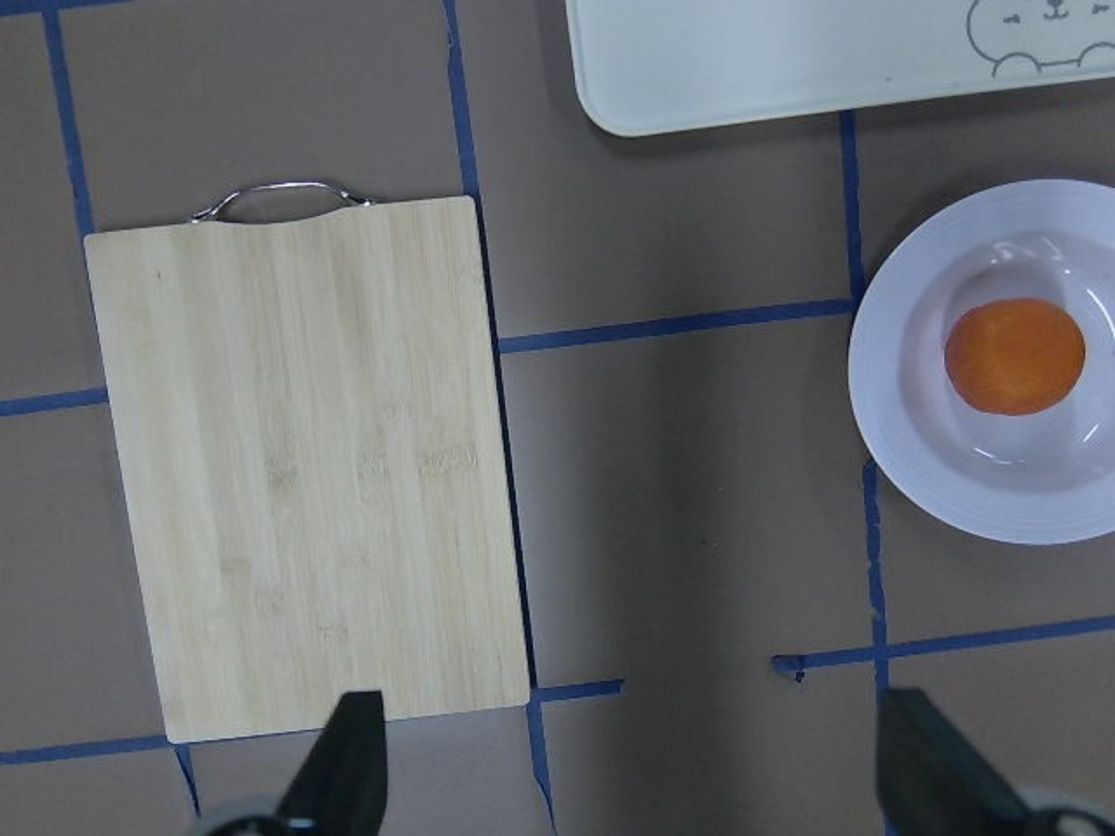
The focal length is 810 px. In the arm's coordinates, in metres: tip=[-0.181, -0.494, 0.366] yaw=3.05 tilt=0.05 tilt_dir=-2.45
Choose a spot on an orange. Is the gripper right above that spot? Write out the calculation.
Orange: pixel (1013, 349)
Where the gripper would land: (565, 465)
Gap right in the image: about 0.261 m
Gap up in the image: about 0.071 m
Image right, in the arm's axes = (cos(yaw), sin(yaw)) = (cos(3.05), sin(3.05)) = (-0.996, 0.091)
Image up, in the arm's axes = (-sin(yaw), cos(yaw)) = (-0.091, -0.996)
Move = gap right * image right + gap up * image up = 0.261 * (-0.996, 0.091) + 0.071 * (-0.091, -0.996) = (-0.266, -0.047) m
Goal = tip + move = (-0.181, -0.494) + (-0.266, -0.047) = (-0.447, -0.541) m
Distance to move = sqrt((-0.266)^2 + (-0.047)^2) = 0.270 m
Lined up (within 0.02 m)? 0.270 >= 0.02, so no
